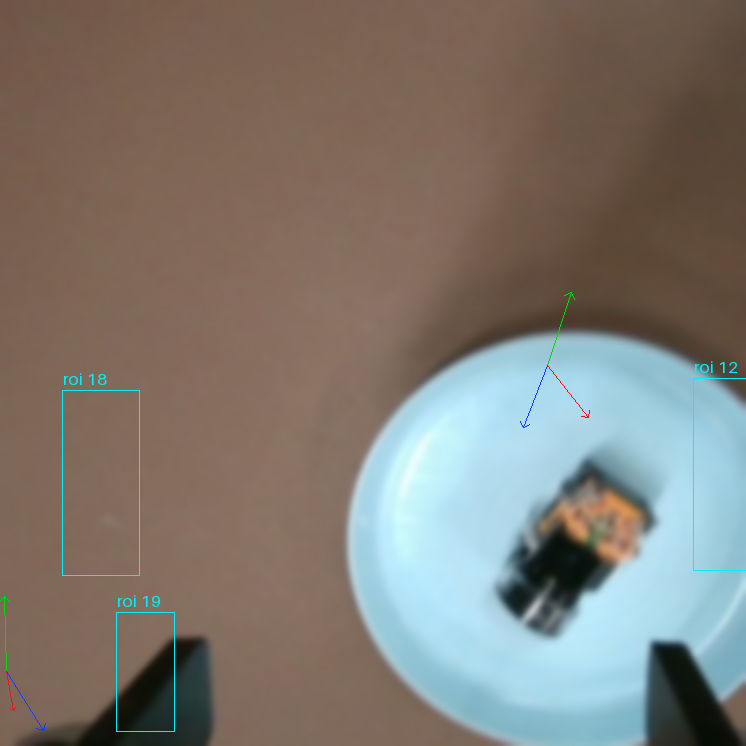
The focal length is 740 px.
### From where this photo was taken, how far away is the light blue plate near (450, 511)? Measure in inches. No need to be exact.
12 inches

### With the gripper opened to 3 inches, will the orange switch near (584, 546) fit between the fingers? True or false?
True

